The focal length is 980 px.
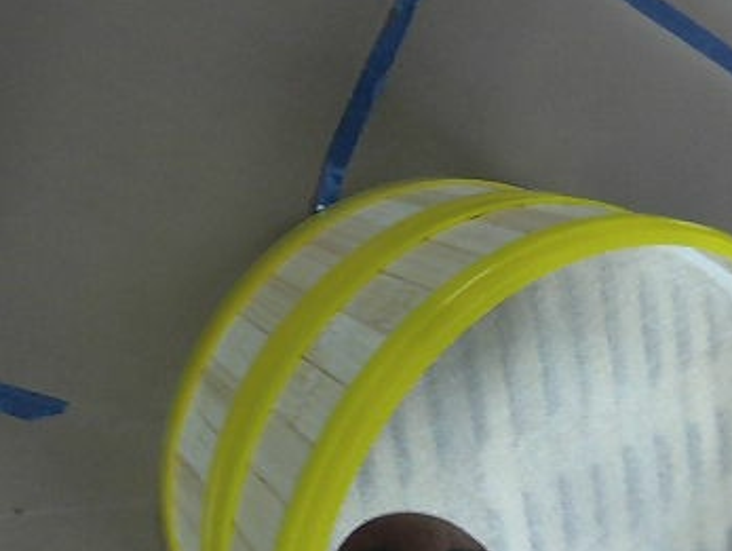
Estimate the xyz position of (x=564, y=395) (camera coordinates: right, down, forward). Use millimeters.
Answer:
(66, 40, 326)

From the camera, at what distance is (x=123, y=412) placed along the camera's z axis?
0.351 meters

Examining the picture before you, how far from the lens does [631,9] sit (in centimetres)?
41.7

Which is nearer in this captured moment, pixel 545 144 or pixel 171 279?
pixel 171 279

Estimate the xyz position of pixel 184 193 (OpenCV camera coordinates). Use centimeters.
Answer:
(-6.5, -2.9, 34.6)

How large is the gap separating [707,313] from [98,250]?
212 millimetres

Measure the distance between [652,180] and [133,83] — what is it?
234mm

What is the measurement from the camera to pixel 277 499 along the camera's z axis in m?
0.266

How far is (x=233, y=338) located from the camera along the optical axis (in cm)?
33.6

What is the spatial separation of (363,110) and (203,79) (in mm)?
64

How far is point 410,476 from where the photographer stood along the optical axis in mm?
303

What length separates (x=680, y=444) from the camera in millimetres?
354

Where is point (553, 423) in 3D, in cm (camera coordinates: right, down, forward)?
(6.2, 4.9, 32.7)

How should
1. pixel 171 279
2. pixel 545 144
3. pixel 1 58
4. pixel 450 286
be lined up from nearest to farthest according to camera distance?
pixel 450 286 → pixel 1 58 → pixel 171 279 → pixel 545 144

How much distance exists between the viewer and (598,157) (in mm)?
424

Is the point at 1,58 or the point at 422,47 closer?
the point at 1,58

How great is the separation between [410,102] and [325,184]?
47 mm

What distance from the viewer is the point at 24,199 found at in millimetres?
323

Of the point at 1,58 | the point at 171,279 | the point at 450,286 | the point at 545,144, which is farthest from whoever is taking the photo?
the point at 545,144

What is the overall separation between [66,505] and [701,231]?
23.5 cm

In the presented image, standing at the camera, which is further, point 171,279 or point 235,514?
point 171,279

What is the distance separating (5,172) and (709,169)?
0.307 meters

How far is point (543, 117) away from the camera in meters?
0.408
